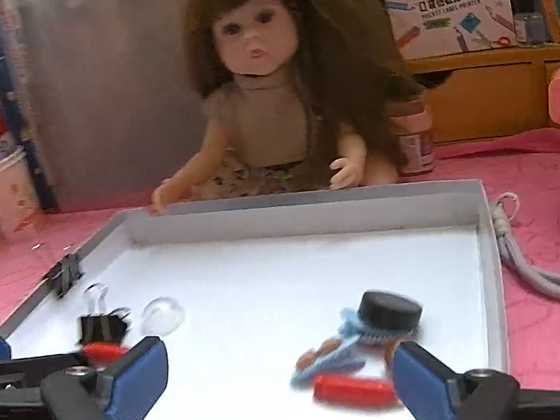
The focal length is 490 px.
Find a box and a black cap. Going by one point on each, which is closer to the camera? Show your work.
Box: pixel (446, 2), depth ≈ 40.1 cm
Black cap: pixel (387, 312), depth ≈ 24.7 cm
Comparison: 24.7 < 40.1
Answer: black cap
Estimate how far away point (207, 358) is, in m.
0.278
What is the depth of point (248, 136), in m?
0.421
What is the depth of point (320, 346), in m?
0.266
